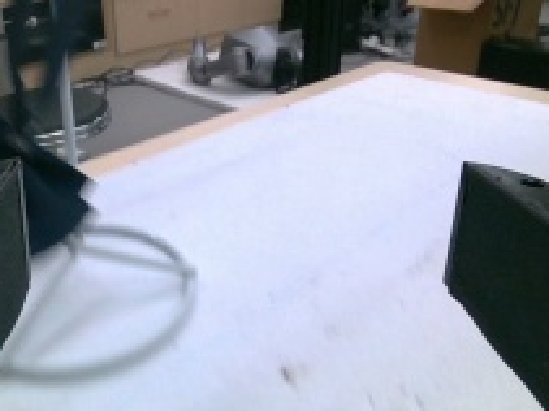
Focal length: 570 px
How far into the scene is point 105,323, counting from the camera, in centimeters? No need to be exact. 30 centimeters
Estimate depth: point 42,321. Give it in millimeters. 298 millimeters
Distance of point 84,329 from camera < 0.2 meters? nope
